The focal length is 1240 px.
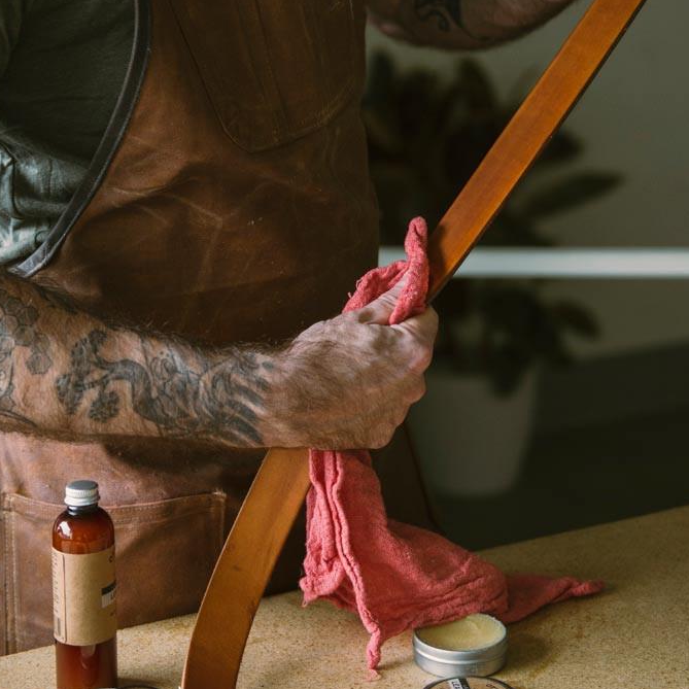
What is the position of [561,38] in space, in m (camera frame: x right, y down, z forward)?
(0.69, -0.97, 3.99)

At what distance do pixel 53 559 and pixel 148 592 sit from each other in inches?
8.7

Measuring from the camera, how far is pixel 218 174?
1.29 meters

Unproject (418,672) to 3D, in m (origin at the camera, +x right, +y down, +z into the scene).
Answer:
(0.07, 0.31, 1.17)

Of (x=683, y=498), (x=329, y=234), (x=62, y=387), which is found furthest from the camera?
(x=683, y=498)

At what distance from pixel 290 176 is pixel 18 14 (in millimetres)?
337

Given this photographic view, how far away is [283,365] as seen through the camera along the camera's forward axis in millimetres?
1151

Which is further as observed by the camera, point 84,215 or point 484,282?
point 484,282

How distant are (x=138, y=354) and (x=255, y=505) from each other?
0.18 meters

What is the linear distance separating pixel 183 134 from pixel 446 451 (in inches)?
111

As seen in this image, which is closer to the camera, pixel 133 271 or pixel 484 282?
pixel 133 271

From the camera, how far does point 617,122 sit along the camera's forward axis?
13.8 feet

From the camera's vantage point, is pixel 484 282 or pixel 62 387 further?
pixel 484 282

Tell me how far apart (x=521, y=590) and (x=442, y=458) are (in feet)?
8.77

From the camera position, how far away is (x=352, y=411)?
115cm

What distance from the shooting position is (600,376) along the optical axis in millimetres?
4496

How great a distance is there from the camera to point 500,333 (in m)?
4.04

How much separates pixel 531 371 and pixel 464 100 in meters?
0.93

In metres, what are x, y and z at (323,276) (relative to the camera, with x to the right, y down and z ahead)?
(-0.02, -0.08, 1.40)

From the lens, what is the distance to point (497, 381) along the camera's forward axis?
3.97 meters

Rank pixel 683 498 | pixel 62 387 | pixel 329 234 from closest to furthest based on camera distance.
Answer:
pixel 62 387
pixel 329 234
pixel 683 498

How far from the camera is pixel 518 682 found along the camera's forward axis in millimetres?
1145

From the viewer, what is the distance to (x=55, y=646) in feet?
3.89
